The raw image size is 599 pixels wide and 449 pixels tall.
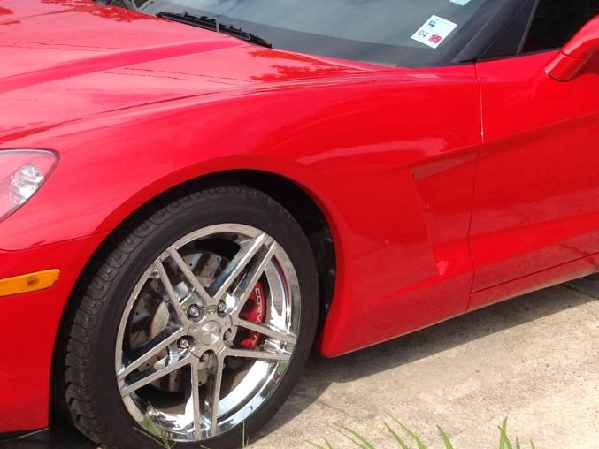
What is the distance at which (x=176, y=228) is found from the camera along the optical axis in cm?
326

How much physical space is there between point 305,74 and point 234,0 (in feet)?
2.45

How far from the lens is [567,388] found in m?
4.12

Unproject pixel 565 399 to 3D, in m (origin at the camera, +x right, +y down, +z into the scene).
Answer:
(0.78, 0.51, 4.04)

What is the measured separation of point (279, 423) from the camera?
3791 millimetres

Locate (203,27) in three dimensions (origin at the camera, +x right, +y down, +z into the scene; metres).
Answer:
(-0.29, -0.60, 4.16)

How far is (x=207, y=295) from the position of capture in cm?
341

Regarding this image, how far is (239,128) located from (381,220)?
546mm

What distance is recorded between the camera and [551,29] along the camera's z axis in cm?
418

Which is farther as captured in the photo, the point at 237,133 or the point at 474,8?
the point at 474,8

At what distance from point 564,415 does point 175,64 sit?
4.87 feet

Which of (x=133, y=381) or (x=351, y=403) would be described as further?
(x=351, y=403)

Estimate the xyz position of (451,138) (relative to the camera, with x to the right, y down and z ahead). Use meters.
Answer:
(0.42, -0.24, 3.83)

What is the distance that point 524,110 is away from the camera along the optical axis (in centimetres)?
401

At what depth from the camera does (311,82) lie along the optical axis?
11.9ft

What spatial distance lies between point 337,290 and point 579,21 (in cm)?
125

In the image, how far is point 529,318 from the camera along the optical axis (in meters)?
4.66

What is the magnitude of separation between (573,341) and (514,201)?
669mm

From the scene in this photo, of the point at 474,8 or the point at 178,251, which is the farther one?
the point at 474,8

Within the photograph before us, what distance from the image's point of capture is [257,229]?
136 inches

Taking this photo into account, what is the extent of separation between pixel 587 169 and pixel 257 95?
1252 mm
